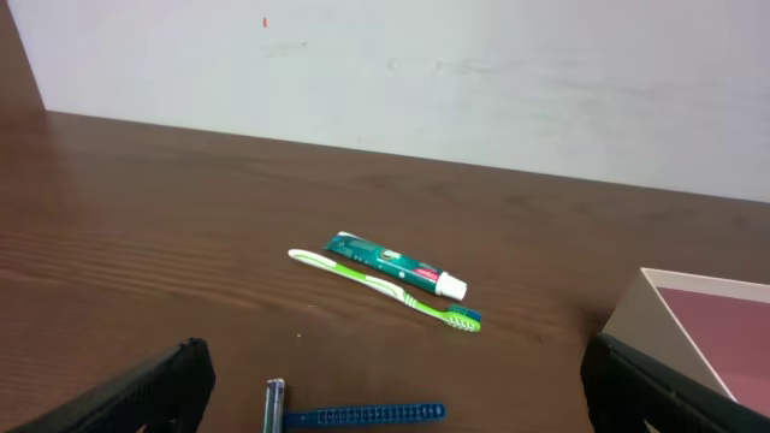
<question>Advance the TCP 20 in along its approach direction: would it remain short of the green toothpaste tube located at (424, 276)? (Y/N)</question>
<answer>N</answer>
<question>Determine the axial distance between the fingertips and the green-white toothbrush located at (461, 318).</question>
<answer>0.184 m</answer>
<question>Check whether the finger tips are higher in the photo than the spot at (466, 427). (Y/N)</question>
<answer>Y</answer>
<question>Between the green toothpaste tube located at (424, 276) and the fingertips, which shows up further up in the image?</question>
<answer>the green toothpaste tube located at (424, 276)</answer>
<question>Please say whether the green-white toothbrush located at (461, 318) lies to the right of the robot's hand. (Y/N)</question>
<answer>Y</answer>
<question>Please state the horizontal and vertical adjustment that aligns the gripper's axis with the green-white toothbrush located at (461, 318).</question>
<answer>right: 0.061 m and down: 0.146 m</answer>
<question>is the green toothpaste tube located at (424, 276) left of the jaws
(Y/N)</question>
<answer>N</answer>
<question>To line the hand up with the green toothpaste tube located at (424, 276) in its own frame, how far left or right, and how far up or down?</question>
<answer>right: 0.032 m and down: 0.128 m</answer>
